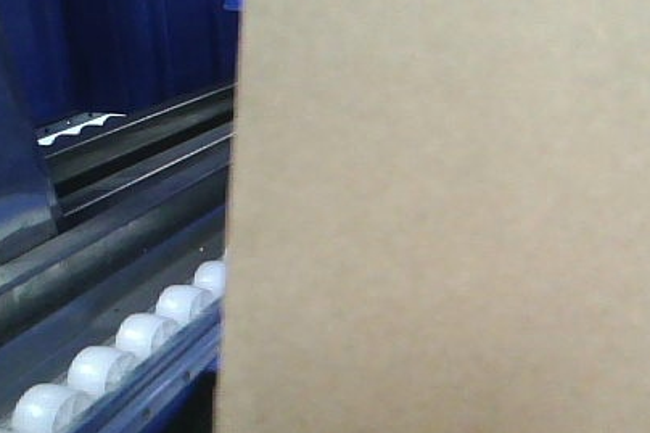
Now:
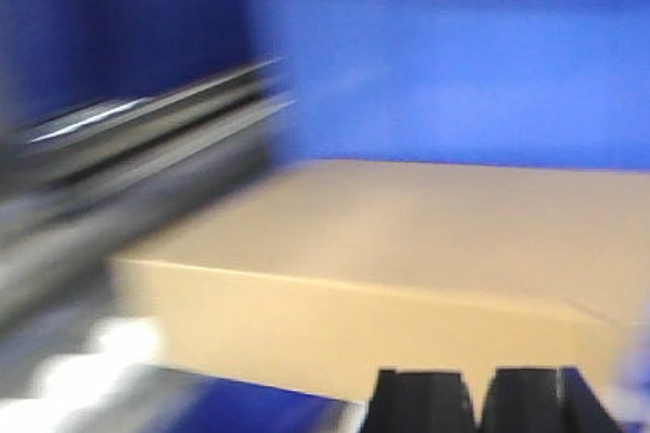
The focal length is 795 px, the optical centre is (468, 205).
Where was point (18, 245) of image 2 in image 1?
[28, 246]
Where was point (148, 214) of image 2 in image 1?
[146, 220]
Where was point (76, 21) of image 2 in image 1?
[74, 34]
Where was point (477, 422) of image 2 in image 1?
on the gripper
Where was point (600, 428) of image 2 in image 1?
on the gripper
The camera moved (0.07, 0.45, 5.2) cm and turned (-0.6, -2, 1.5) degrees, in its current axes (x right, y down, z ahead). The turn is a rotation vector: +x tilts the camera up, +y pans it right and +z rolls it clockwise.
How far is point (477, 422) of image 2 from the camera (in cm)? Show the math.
Same point in image 1: it moves with the camera, so can't triangulate
Depth ~ 10.1 cm
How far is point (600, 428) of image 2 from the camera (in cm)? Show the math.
Same point in image 1: it moves with the camera, so can't triangulate
Depth ~ 9.5 cm
